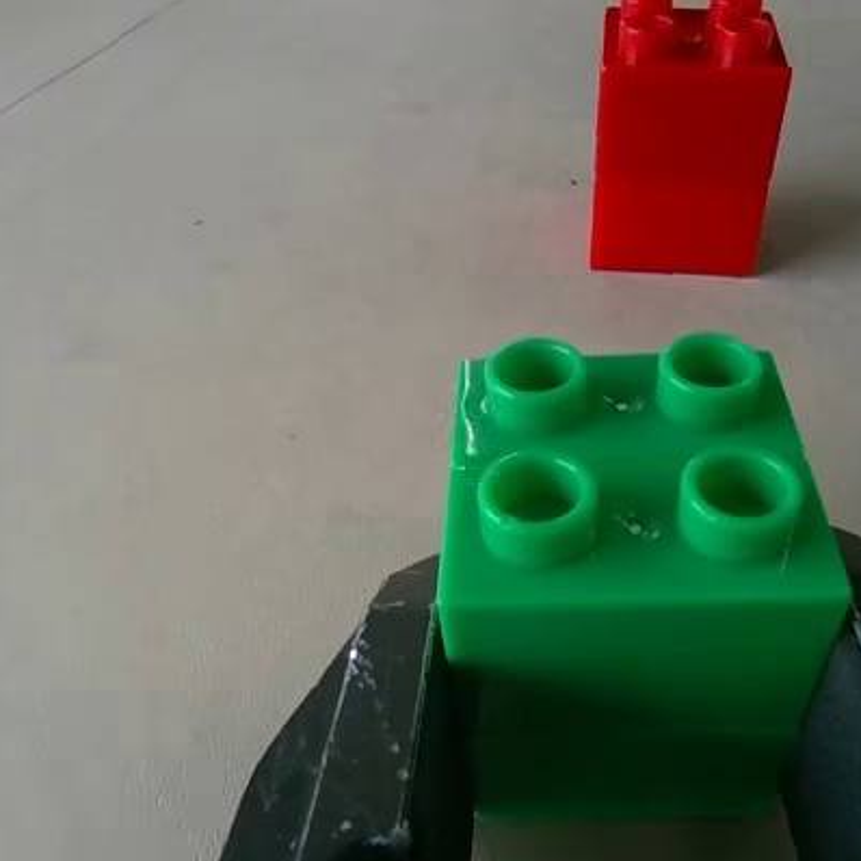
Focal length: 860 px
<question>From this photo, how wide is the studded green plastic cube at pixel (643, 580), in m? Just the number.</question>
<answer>0.032</answer>
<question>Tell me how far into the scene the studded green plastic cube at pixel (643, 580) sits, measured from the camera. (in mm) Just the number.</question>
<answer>68</answer>
